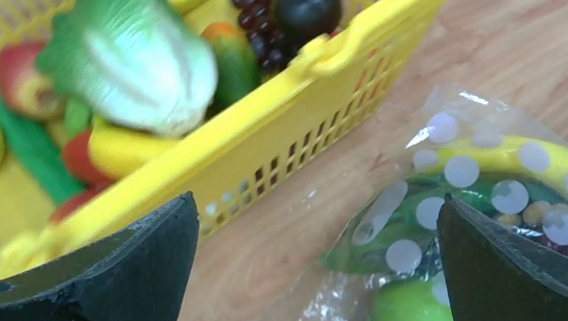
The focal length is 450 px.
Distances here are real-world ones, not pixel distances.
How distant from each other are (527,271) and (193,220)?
9.9cm

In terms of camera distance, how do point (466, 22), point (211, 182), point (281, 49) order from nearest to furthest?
point (211, 182)
point (281, 49)
point (466, 22)

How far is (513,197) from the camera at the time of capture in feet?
1.050

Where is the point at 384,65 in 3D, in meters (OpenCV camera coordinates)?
(0.076, -0.072, 0.332)

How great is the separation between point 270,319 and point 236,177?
0.152 meters

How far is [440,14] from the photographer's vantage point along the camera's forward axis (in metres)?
0.511

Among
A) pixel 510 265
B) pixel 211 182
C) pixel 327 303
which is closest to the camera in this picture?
pixel 510 265

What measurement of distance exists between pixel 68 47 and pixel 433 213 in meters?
0.315

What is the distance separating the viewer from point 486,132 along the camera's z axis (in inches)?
14.00

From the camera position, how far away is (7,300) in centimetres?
7.0

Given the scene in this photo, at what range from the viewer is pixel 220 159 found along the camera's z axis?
0.867 feet

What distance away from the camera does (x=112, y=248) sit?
0.100 meters

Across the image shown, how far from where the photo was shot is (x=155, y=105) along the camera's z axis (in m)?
0.330

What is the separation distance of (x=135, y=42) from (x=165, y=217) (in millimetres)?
255

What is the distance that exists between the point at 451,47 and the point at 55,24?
0.396 m

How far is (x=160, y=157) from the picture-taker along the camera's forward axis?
0.208 meters

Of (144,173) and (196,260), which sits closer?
(144,173)

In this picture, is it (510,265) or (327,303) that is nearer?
(510,265)

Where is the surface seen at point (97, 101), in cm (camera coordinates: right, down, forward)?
(-13.9, -4.5, 35.1)

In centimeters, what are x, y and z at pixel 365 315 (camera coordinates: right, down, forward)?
(6.7, 12.5, 36.2)

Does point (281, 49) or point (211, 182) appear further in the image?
point (281, 49)

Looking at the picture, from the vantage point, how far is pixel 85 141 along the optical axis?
0.384 metres

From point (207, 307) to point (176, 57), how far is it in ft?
0.717
